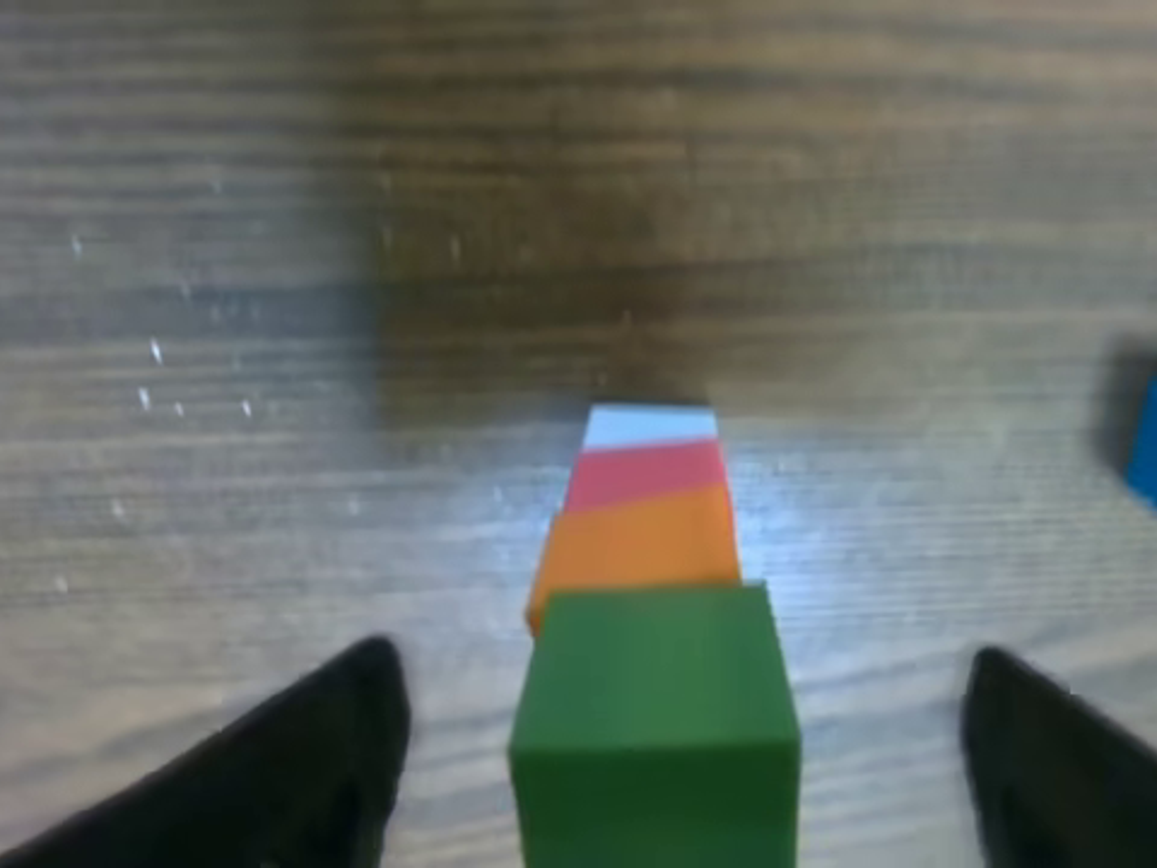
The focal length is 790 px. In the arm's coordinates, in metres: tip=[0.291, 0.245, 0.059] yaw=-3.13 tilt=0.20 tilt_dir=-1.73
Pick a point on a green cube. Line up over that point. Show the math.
Green cube: at (654, 751)
Where the gripper would land: (675, 477)
Gap right in the image ≈ -0.003 m
Gap up in the image ≈ 0.015 m (as if seen from straight overhead; perspective puts the point's pixel below the landing spot)
Image right, in the arm's axes = (cos(yaw), sin(yaw)) = (cos(-3.13), sin(-3.13)) = (-1.000, -0.012)
Image up, in the arm's axes = (-sin(yaw), cos(yaw)) = (0.012, -1.000)
Move = gap right * image right + gap up * image up = -0.003 * (-1.000, -0.012) + 0.015 * (0.012, -1.000) = (0.003, -0.015) m
Goal = tip + move = (0.291, 0.245) + (0.003, -0.015) = (0.294, 0.230) m
Length of the move = sqrt(0.003^2 + (-0.015)^2) = 0.015 m
Lined up before moving (within 0.02 m)? 0.015 < 0.02, so yes
